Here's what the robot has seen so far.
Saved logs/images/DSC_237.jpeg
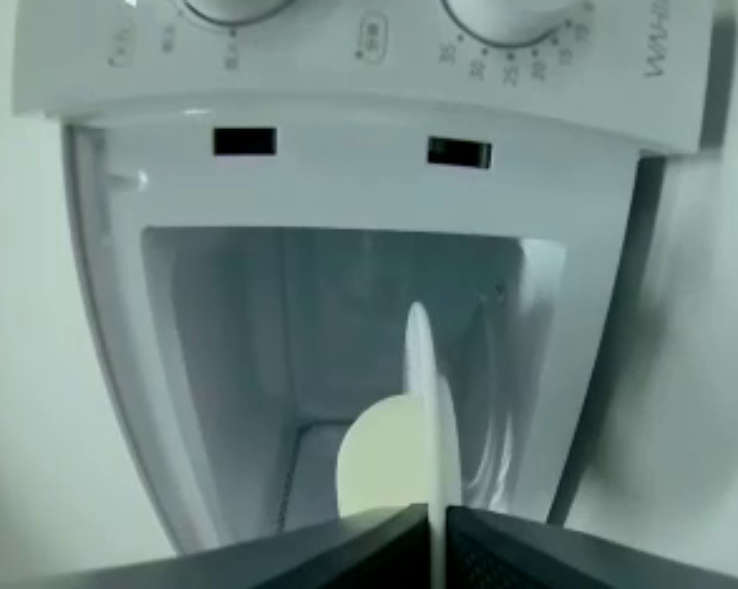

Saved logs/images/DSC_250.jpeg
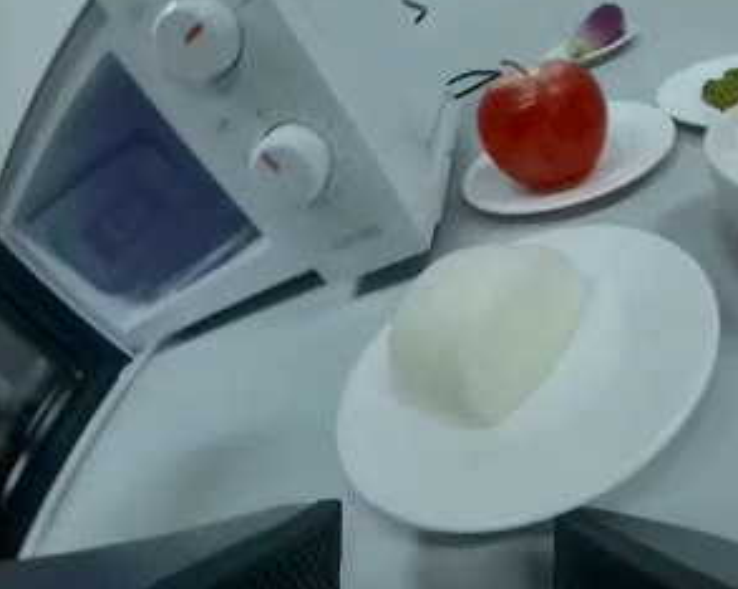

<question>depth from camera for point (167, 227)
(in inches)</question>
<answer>21.8 inches</answer>
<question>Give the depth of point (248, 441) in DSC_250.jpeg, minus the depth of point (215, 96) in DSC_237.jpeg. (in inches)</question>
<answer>4.5 inches</answer>
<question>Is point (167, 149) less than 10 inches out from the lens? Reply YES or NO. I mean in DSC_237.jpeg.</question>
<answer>YES</answer>
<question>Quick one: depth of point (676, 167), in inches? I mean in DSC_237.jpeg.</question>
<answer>5.4 inches</answer>
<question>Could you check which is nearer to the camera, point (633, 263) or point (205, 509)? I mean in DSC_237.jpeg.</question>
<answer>Point (633, 263)</answer>
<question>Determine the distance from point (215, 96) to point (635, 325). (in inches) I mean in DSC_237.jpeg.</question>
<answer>8.3 inches</answer>
